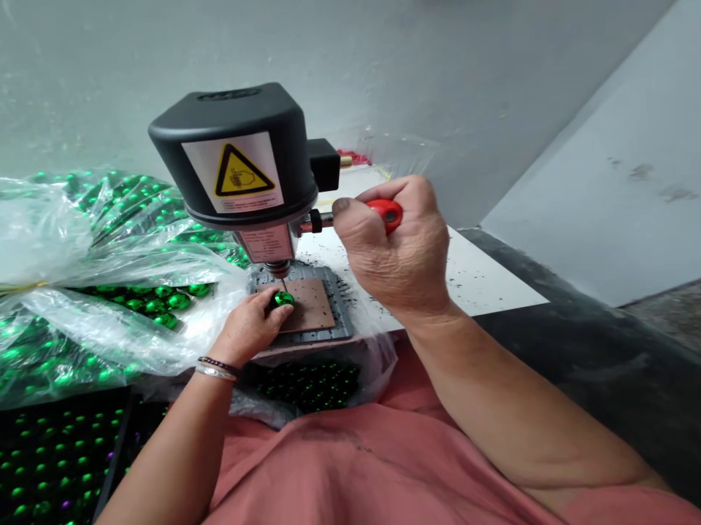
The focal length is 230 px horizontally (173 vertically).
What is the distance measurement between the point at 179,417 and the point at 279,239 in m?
0.232

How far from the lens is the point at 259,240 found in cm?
17.4

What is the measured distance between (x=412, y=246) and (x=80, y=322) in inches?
15.85

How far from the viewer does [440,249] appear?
0.147 m

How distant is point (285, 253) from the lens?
201mm

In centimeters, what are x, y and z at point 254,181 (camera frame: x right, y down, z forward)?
(-4.8, -5.4, 10.7)

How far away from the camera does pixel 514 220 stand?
4.812 ft

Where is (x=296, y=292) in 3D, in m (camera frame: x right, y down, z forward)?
(-0.087, 0.064, 0.361)

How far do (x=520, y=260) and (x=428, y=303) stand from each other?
5.069 ft

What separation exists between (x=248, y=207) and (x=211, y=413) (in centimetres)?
24.7

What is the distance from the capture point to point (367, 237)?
0.428 feet

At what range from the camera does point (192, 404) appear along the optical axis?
183mm

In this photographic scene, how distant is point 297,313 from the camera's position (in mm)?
333

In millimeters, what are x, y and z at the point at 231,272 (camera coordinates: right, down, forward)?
(-173, 20, 307)

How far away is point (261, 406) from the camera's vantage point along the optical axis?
14.61 inches

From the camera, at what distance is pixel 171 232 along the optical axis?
1.160 feet

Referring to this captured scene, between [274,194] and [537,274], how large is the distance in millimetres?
1590
